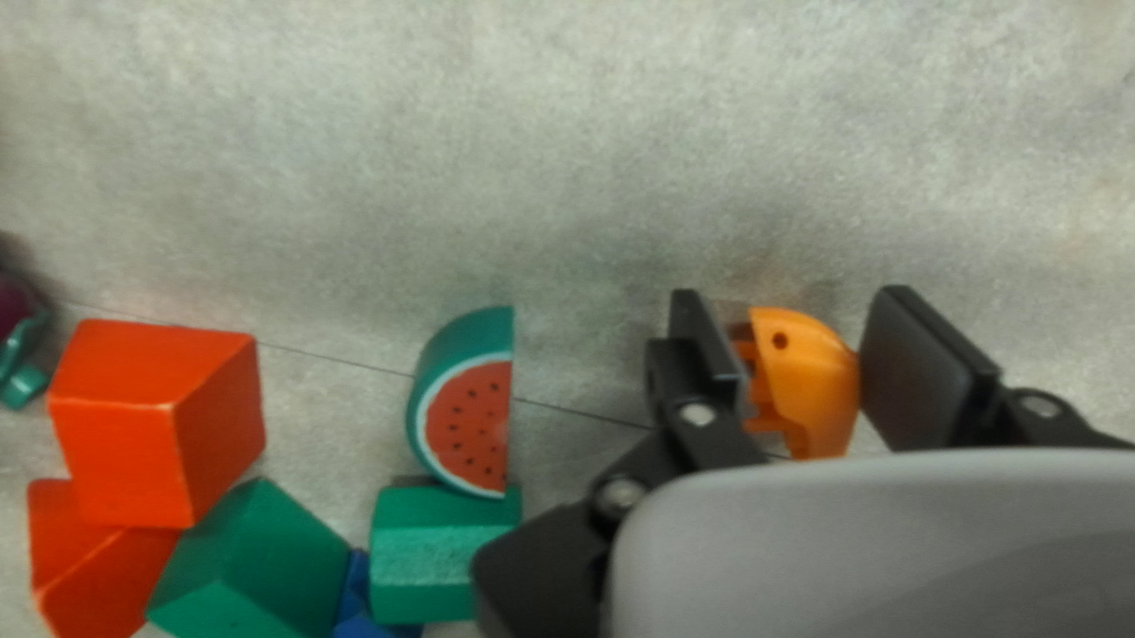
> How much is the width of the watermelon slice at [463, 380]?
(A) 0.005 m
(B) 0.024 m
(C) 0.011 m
(B)
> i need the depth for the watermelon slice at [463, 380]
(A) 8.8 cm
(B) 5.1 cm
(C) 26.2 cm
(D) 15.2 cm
(D)
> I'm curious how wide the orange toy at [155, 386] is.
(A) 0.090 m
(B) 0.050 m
(B)
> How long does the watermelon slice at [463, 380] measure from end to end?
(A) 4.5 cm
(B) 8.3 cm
(A)
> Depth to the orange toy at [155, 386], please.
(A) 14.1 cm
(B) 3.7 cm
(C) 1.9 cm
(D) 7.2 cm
(A)
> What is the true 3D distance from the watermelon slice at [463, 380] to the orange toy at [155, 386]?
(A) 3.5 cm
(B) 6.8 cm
(B)
